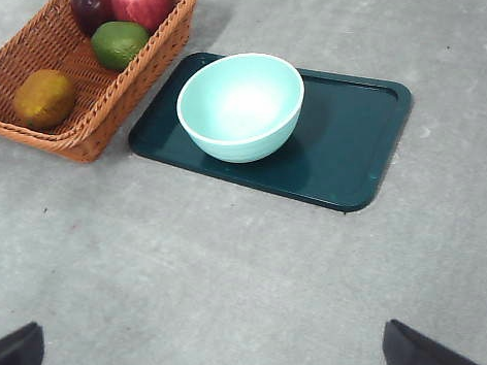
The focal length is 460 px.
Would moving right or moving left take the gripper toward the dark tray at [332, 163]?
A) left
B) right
B)
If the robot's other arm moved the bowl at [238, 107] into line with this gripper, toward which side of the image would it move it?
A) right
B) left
B)
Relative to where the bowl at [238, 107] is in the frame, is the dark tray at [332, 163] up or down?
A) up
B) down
B)
